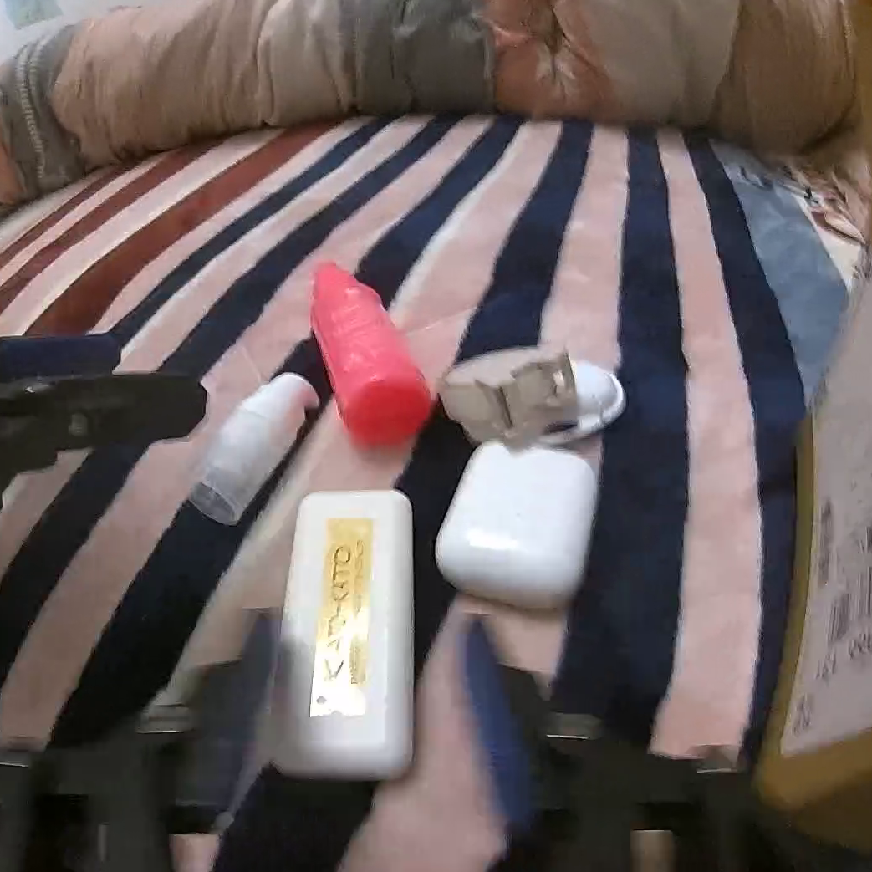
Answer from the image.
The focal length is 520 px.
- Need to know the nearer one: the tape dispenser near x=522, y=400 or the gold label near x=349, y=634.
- The gold label
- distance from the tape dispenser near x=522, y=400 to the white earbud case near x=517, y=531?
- 4.2 cm
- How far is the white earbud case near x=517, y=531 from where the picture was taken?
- 13.7 cm
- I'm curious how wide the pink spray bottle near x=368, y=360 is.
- 3.2 cm
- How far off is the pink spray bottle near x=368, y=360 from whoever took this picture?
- 17.5 cm
